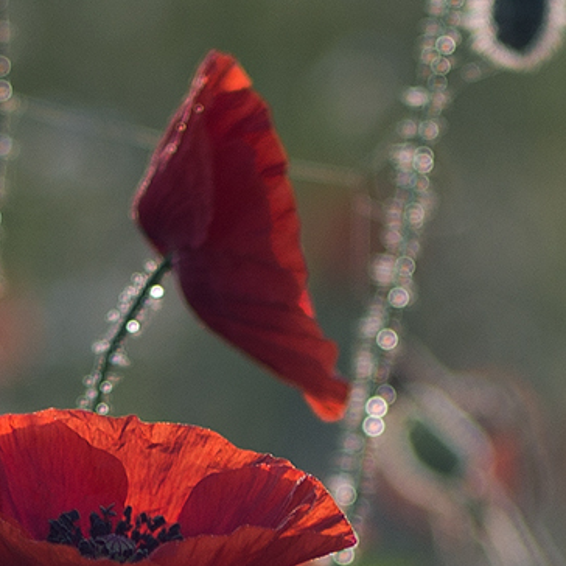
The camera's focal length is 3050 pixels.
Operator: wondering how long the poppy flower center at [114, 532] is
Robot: Around 0.9 inches.
